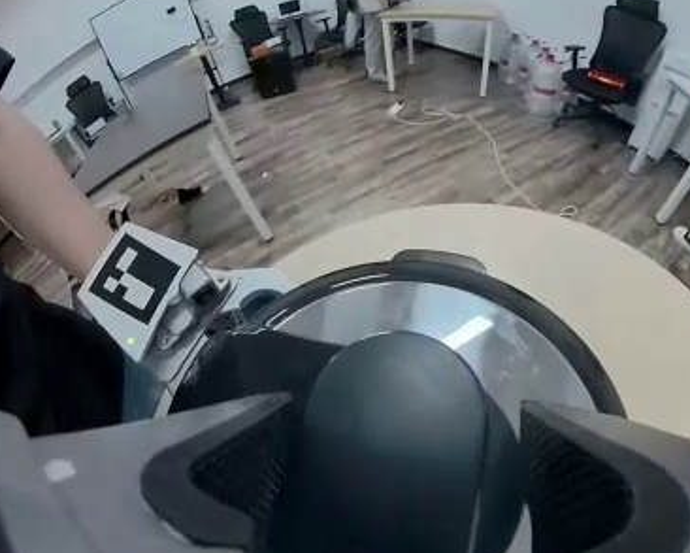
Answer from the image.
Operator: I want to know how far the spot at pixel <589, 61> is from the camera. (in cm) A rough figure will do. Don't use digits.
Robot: One hundred fifty-three centimetres.
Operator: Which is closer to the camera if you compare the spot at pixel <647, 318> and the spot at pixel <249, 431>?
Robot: The spot at pixel <249, 431>.
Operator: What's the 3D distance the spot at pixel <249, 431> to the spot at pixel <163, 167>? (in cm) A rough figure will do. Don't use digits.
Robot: Three hundred forty-three centimetres.
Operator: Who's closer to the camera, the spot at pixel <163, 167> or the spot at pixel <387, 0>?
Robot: The spot at pixel <387, 0>.
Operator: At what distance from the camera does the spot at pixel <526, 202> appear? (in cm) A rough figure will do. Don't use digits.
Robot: One hundred forty-three centimetres.
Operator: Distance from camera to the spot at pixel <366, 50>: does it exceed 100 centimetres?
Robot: Yes.
